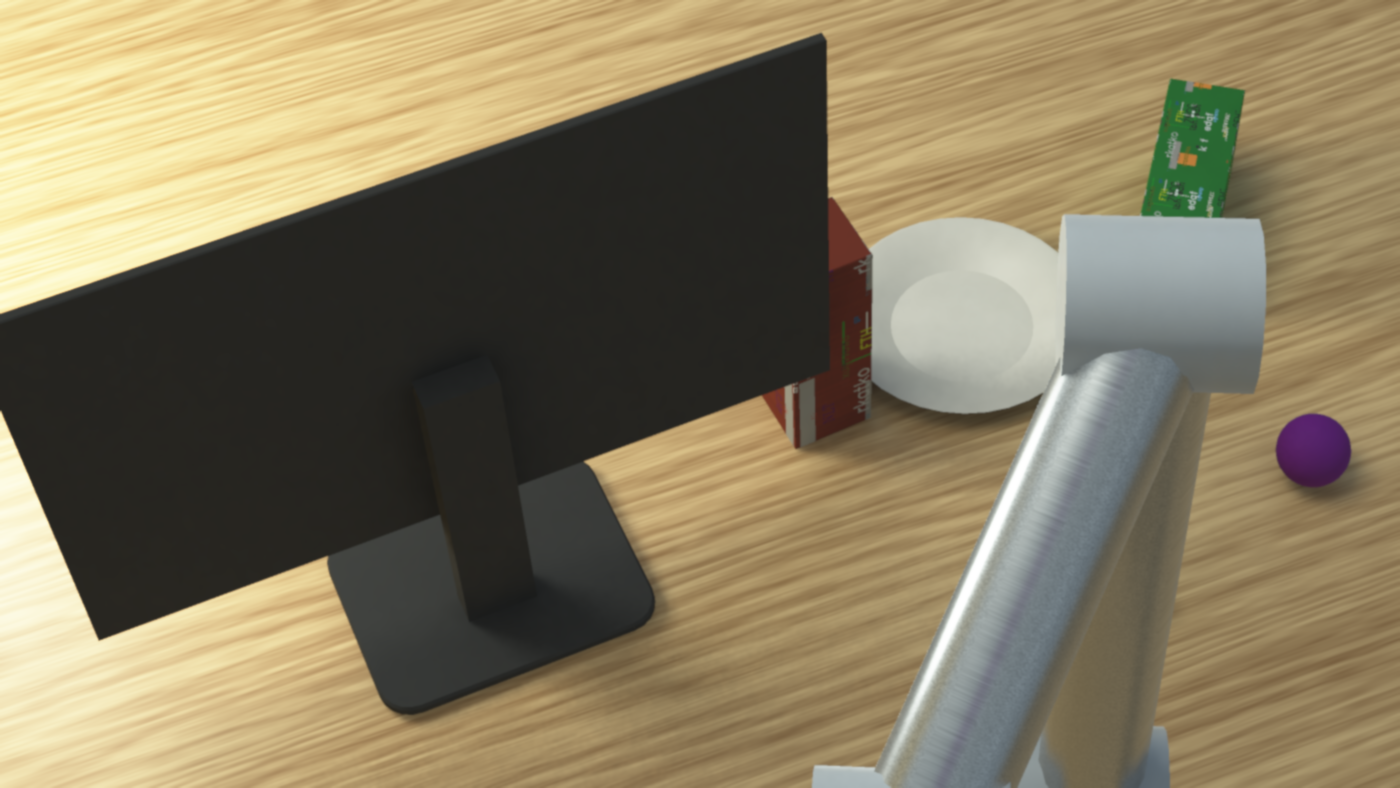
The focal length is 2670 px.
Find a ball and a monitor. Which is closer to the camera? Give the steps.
Ball: pixel (1313, 450), depth ~ 202.0 cm
Monitor: pixel (437, 378), depth ~ 181.0 cm
Comparison: 181.0 < 202.0
Closer to the camera: monitor
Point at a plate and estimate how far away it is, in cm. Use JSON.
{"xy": [963, 315], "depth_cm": 217.3}
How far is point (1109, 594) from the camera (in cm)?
147.7
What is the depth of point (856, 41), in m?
2.369
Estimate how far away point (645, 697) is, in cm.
197.6
